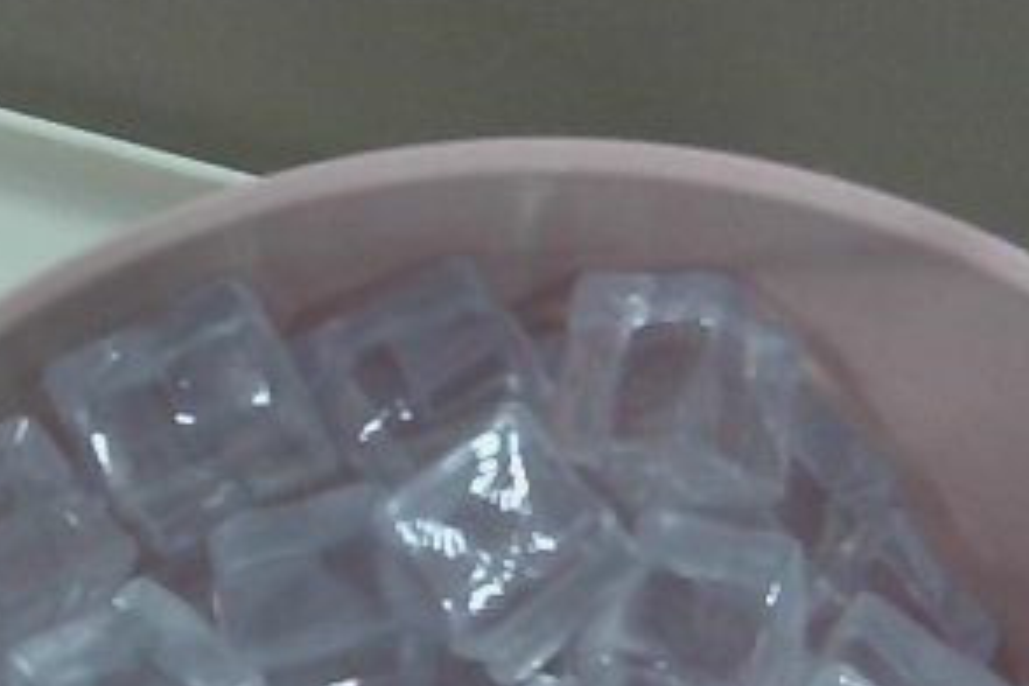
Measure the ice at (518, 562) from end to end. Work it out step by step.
Physical size ≈ 2.5 cm
Edge pixels: (439, 459), (571, 631)
Apparent size = √((571 − 439)² + (631 − 459)²) = 217 px
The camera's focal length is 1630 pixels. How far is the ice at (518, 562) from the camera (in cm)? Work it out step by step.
Distance = focal length × physical size ÷ apparent size = 1630 × 2.5 ÷ 217 = 18.8 cm
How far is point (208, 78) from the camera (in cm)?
26.6
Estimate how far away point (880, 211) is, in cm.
15.4
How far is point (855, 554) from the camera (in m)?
0.21
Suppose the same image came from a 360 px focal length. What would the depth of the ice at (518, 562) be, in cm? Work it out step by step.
Distance = focal length × physical size ÷ apparent size = 360 × 2.5 ÷ 217 = 4.1 cm
